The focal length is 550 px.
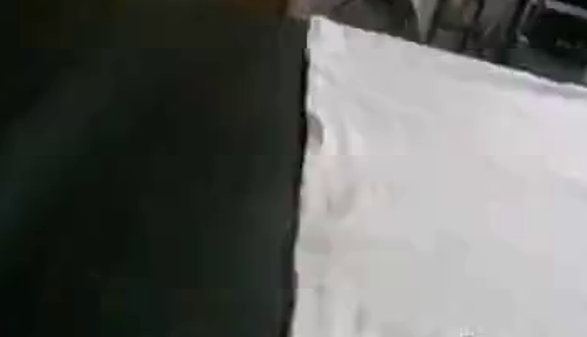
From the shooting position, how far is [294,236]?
1.070 feet

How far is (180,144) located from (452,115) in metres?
0.26

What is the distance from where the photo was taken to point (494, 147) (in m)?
0.47

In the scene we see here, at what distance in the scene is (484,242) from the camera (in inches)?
13.92

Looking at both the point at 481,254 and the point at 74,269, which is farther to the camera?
the point at 481,254

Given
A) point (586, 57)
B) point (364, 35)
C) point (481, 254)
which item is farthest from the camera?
point (586, 57)

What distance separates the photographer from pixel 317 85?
49.5cm

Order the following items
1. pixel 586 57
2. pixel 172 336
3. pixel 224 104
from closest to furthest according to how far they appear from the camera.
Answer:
pixel 172 336 < pixel 224 104 < pixel 586 57

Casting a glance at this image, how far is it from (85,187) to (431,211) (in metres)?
0.22

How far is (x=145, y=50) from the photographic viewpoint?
0.49 meters

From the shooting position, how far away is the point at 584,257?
0.36 metres

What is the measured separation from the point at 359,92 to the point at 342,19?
3120 mm

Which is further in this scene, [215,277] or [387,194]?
[387,194]

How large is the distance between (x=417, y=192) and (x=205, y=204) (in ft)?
0.50

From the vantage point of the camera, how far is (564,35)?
13.482 feet

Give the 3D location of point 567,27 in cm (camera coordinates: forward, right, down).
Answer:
(408.0, 206.2, -105.6)

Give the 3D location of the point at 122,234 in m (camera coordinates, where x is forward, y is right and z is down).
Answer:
(0.300, -0.091, 0.036)

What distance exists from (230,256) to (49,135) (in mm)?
147

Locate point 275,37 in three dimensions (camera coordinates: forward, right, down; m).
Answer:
(0.569, -0.016, -0.130)

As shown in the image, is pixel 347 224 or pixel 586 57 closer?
pixel 347 224

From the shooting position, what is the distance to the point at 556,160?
1.538 feet

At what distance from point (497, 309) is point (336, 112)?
21.9 centimetres

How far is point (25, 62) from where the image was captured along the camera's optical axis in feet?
1.40
